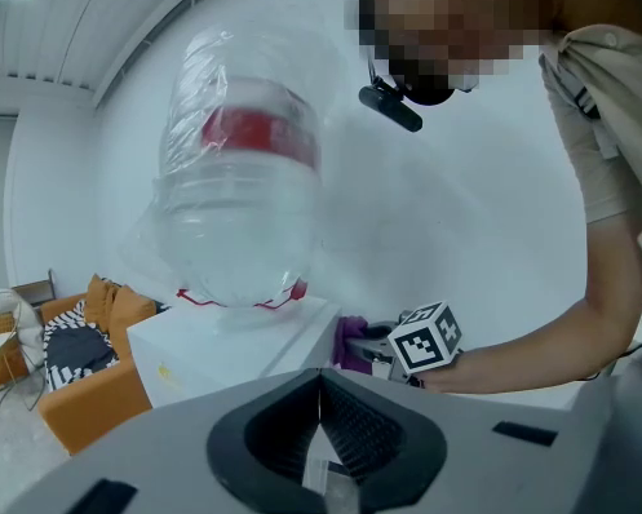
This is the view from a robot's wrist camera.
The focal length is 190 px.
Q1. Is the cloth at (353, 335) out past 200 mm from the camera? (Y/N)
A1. Y

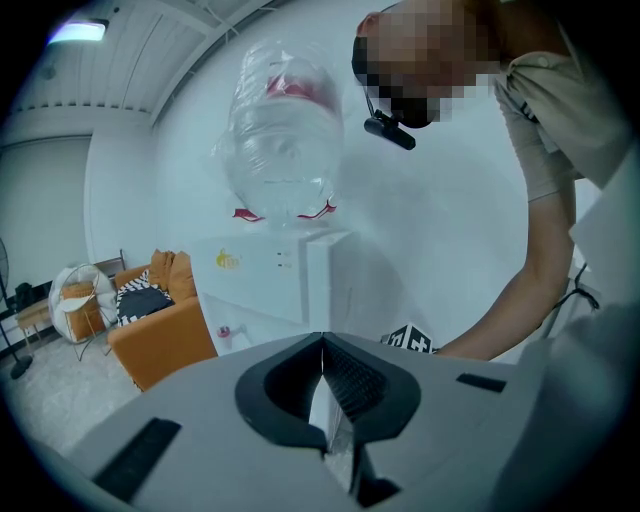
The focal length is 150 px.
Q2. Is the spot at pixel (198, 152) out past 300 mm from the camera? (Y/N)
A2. Y

